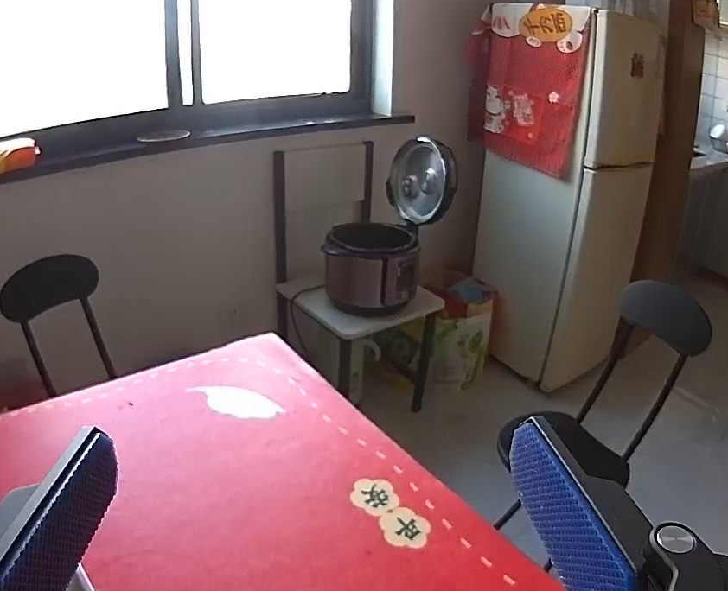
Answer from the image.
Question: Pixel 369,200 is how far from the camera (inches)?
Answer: It's roughly 70.7 inches from the lens.

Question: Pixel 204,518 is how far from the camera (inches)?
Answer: It's roughly 20.3 inches from the lens.

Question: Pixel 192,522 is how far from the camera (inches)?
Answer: It's roughly 20.1 inches from the lens.

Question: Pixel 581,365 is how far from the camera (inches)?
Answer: It's roughly 77.8 inches from the lens.

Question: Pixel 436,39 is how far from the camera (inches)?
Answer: It's roughly 67.6 inches from the lens.

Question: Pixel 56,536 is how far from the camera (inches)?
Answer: It's roughly 3.1 inches from the lens.

